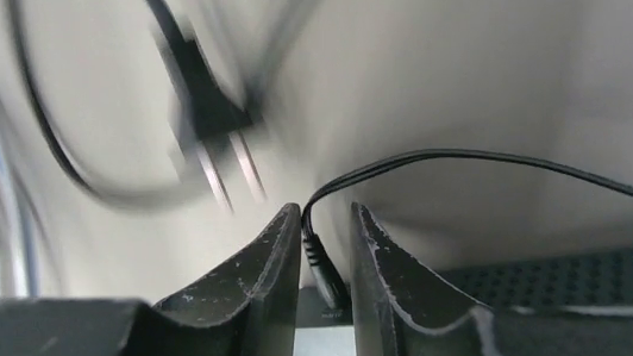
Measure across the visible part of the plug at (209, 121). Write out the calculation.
Actual size ≈ 2.1 cm
Opposite edges: (180, 144), (235, 103)
Size in the image = √((235 - 180)² + (144 - 103)²) = 69 px
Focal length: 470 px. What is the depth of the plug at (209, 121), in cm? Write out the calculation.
Distance = focal length · actual size / size in the image = 470 · 2.1 / 69 = 14.3 cm
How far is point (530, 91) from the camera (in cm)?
11.3
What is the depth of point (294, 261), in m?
0.118
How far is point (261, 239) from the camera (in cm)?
10.9
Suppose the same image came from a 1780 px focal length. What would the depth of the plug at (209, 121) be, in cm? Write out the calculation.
Distance = focal length · actual size / size in the image = 1780 · 2.1 / 69 = 54.2 cm
